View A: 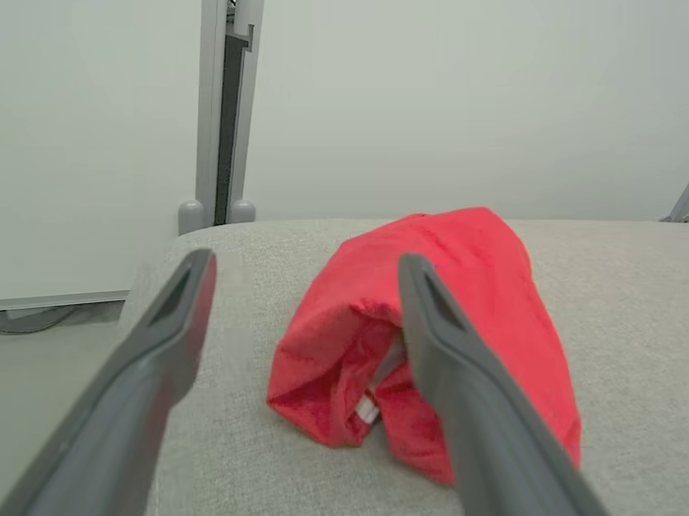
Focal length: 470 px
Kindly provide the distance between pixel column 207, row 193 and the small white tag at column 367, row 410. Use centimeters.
53.5 cm
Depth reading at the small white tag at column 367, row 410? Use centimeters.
24.2 cm
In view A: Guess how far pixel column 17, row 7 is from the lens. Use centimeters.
47.6 cm
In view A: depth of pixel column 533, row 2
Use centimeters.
71.1 cm
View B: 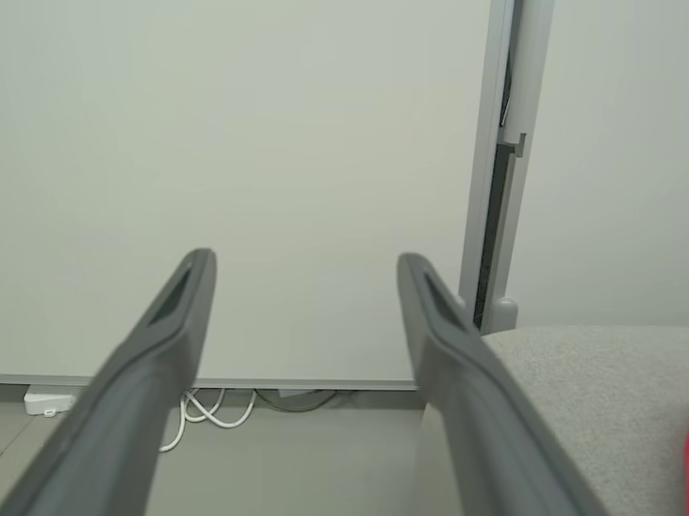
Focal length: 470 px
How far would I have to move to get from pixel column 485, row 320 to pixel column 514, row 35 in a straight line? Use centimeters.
42.8 cm
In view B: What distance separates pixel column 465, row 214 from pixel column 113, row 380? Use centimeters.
67.1 cm
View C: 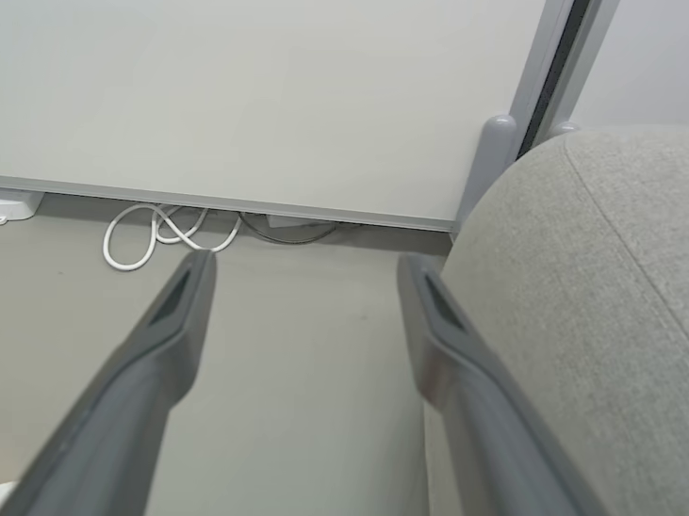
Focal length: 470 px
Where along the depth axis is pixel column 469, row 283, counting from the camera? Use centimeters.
31.4 cm
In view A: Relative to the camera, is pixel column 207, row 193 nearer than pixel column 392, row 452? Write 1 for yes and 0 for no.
0
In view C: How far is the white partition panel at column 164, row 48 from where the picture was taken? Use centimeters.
52.2 cm
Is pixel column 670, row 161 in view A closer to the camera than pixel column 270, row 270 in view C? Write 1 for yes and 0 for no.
0
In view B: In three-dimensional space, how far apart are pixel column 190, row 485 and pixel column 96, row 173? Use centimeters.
49.1 cm
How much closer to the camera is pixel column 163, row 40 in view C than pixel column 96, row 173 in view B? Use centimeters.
13.6 cm
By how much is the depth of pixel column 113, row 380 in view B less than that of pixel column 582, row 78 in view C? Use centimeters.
47.4 cm
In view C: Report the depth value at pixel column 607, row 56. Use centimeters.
52.6 cm
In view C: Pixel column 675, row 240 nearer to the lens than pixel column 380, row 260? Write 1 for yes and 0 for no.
1
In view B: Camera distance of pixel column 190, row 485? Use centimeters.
69.3 cm
